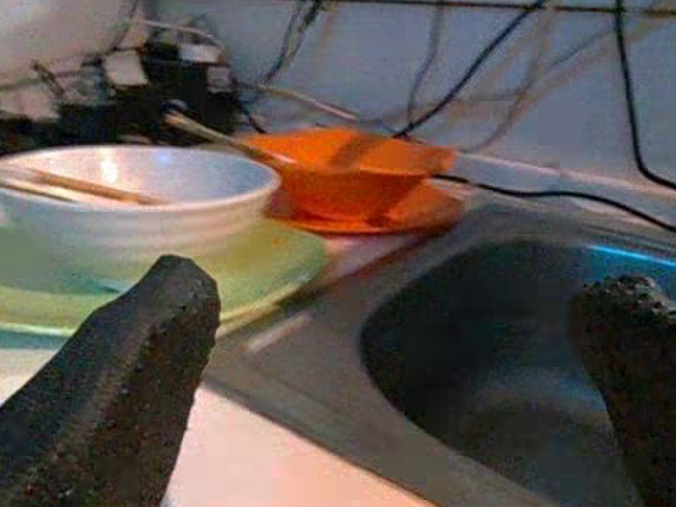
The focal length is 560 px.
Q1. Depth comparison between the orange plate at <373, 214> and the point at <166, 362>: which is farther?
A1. The orange plate at <373, 214>.

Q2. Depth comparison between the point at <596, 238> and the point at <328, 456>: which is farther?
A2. The point at <596, 238>.

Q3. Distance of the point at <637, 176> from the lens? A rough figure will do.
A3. About 54 centimeters.

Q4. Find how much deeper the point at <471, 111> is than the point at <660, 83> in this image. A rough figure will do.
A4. About 12 centimeters.

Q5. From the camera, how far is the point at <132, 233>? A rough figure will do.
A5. About 28 centimeters.

